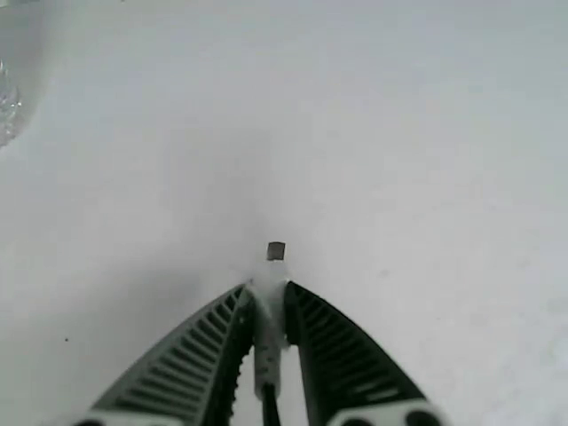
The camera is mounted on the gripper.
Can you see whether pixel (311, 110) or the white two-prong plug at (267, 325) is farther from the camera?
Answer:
pixel (311, 110)
